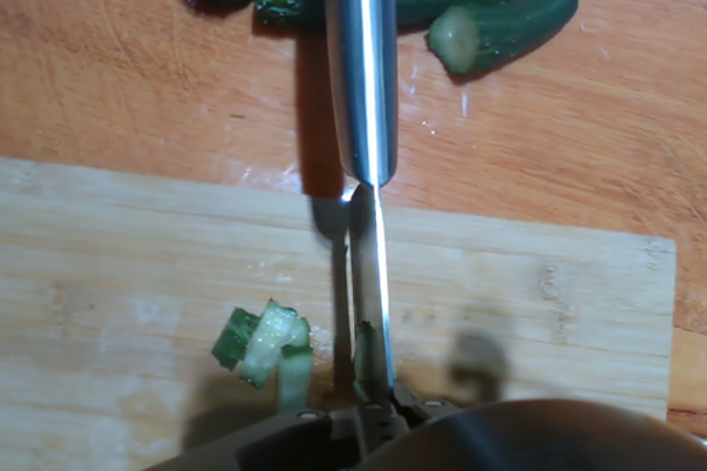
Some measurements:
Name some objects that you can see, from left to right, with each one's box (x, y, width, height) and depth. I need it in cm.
1. cucumber piece: [211, 307, 49, 63]; 28.5 cm
2. cucumber piece: [240, 300, 58, 88]; 28.4 cm
3. cucumber piece: [276, 346, 37, 67]; 27.7 cm
4. cucumber piece: [287, 318, 23, 29]; 28.3 cm
5. cucumber piece: [429, 0, 150, 76]; 29.1 cm

